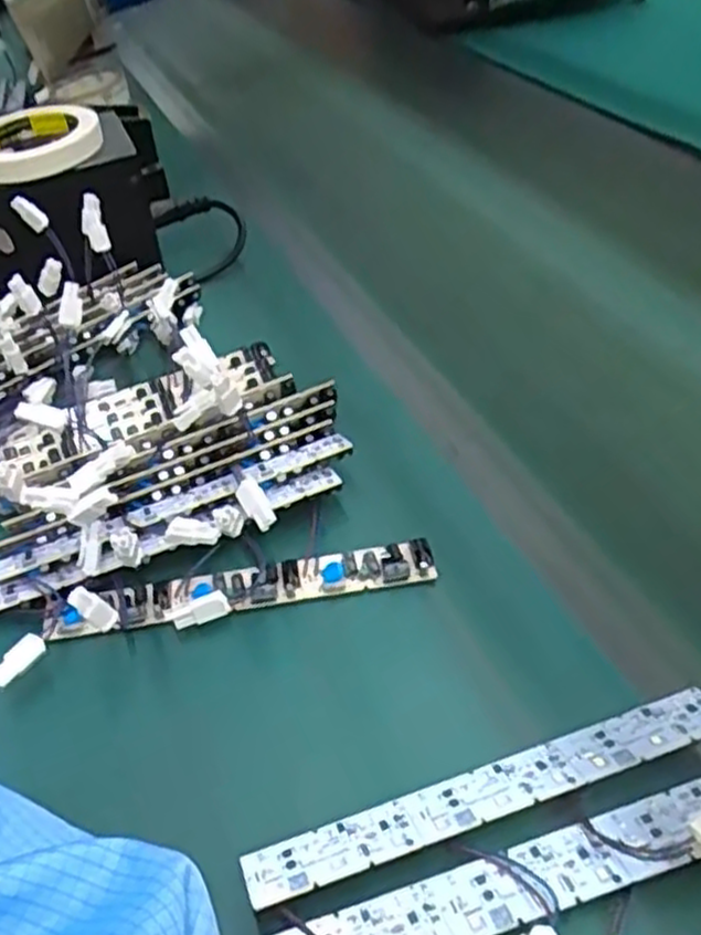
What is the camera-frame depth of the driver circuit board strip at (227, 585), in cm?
40.3
